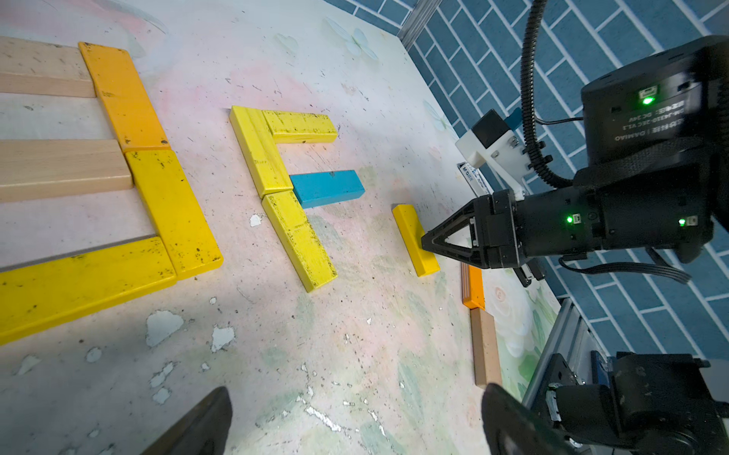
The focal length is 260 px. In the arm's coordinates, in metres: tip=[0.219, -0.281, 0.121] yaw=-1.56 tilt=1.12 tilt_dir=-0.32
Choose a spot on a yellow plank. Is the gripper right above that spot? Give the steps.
Yellow plank: pixel (57, 291)
Going straight down, the gripper lands at: (264, 399)
Error right in the image ≈ -0.119 m
Error up in the image ≈ 0.043 m
Image right, in the arm's axes = (cos(yaw), sin(yaw)) = (cos(-1.56), sin(-1.56)) = (0.011, -1.000)
Image up, in the arm's axes = (-sin(yaw), cos(yaw)) = (1.000, 0.011)
Move = error right × image right + error up × image up = -0.119 × (0.011, -1.000) + 0.043 × (1.000, 0.011) = (0.042, 0.119) m
Goal = tip + move = (0.219, -0.281) + (0.042, 0.119) = (0.261, -0.162) m
Distance to move = √(0.042² + 0.119²) = 0.126 m
Lined up (within 0.02 m)? 0.126 ≥ 0.02, so no
